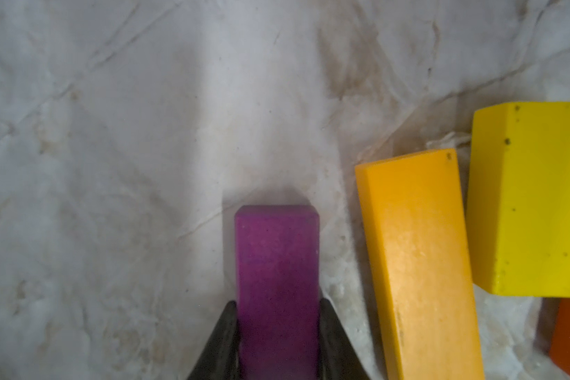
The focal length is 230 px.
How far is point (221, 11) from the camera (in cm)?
8.8
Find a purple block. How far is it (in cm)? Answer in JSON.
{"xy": [277, 232], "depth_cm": 8.0}
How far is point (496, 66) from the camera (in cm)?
8.6
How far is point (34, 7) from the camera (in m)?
0.09
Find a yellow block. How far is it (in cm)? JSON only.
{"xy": [535, 142], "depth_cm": 7.5}
